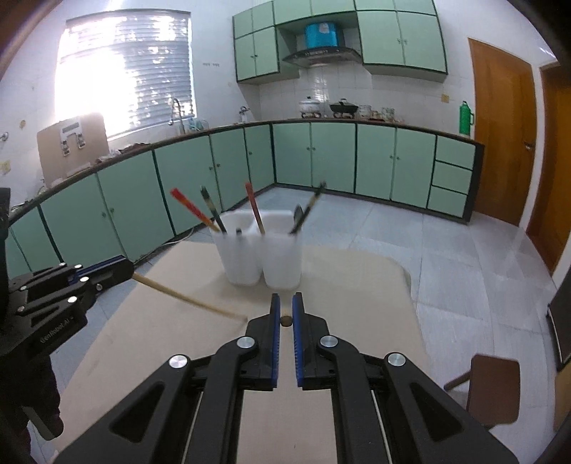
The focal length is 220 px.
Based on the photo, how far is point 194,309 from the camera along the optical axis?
353mm

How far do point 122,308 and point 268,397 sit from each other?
344 millimetres

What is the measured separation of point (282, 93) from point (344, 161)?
54.41 inches

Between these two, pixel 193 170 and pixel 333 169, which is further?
pixel 333 169

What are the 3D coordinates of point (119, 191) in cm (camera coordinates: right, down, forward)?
(-103.8, -32.1, 105.2)

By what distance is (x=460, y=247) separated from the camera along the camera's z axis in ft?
4.10

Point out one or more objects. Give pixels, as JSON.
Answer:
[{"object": "brown chair", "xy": [496, 386]}, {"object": "pale wooden chopstick", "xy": [185, 298]}]

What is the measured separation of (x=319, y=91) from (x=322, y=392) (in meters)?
2.76

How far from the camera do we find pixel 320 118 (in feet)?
6.10

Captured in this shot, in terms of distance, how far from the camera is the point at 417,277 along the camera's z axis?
3.502 feet

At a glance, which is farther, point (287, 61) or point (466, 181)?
point (287, 61)

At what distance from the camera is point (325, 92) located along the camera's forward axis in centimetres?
209.6

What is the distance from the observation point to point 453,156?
4.311 ft

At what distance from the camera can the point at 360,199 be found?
2.04m

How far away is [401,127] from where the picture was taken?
146.3 centimetres

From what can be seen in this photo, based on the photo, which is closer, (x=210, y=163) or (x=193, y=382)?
(x=193, y=382)

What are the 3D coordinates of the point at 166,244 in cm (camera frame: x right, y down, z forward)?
(-90.0, 1.3, 149.1)

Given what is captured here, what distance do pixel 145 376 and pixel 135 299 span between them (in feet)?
0.63
